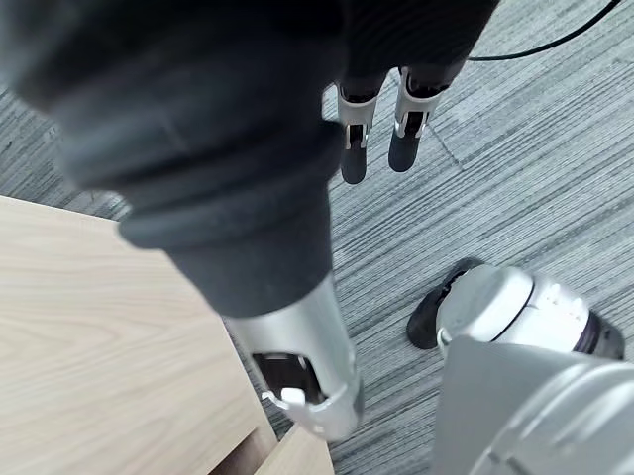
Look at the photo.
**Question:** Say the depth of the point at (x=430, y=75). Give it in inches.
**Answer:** Roughly 4.3 in from the viewpoint.

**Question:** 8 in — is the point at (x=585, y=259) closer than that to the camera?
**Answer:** No.

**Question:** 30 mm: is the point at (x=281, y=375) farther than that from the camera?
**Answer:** Yes.

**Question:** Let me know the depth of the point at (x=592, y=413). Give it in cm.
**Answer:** That's 12.1 cm.

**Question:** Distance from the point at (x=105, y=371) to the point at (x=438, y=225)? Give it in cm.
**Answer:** Roughly 55.4 cm in a straight line.

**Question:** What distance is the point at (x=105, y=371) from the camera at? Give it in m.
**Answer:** The point at (x=105, y=371) sits about 0.357 m away.

